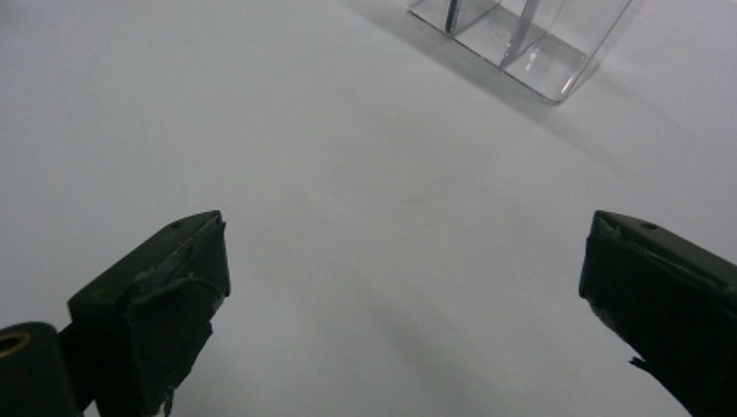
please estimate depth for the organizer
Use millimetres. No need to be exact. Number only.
230
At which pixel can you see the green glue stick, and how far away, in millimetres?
not in frame
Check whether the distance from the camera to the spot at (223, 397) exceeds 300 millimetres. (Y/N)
N
